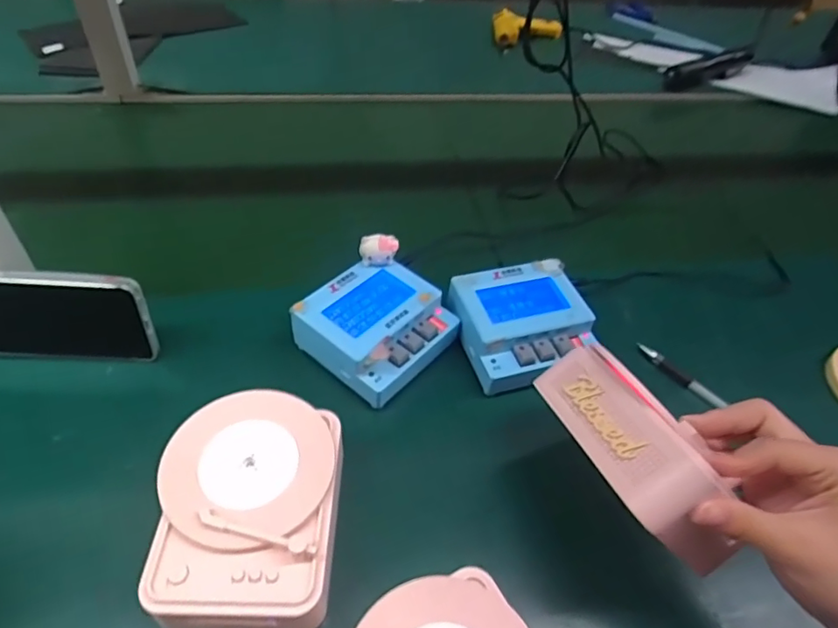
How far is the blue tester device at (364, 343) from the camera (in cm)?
43.9
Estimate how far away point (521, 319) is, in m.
0.429
